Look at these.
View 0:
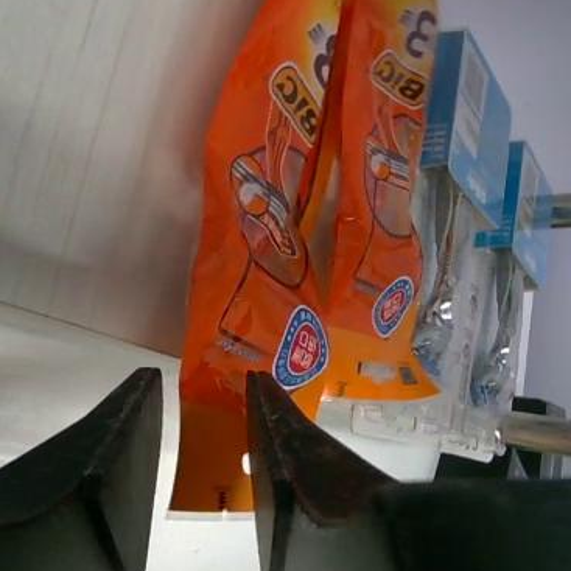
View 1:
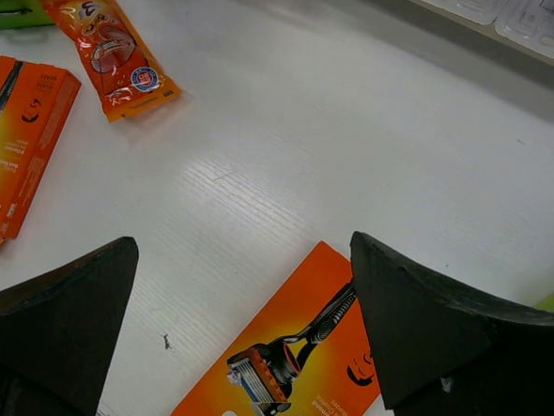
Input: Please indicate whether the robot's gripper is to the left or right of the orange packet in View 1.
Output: right
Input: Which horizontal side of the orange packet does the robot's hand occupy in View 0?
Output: left
